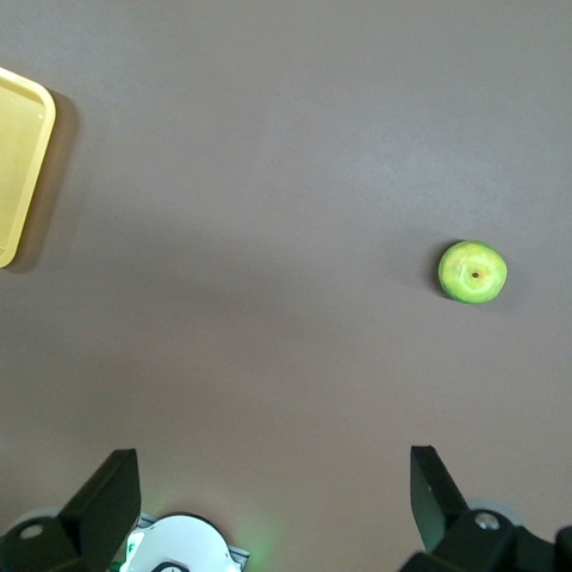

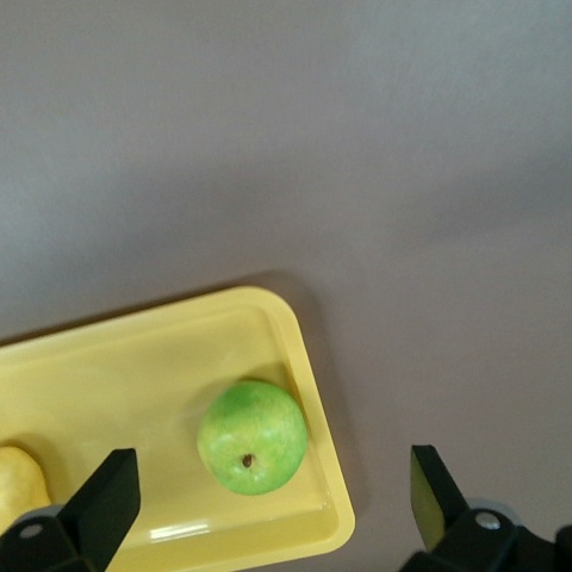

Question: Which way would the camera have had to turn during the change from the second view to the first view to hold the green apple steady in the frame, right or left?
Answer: Right.

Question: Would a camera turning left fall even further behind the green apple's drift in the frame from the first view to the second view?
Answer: No.

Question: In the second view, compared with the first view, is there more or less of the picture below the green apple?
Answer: Less.

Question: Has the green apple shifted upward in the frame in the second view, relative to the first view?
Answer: No.

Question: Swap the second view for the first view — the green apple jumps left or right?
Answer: Right.

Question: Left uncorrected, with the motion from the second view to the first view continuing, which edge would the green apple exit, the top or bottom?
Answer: Top.

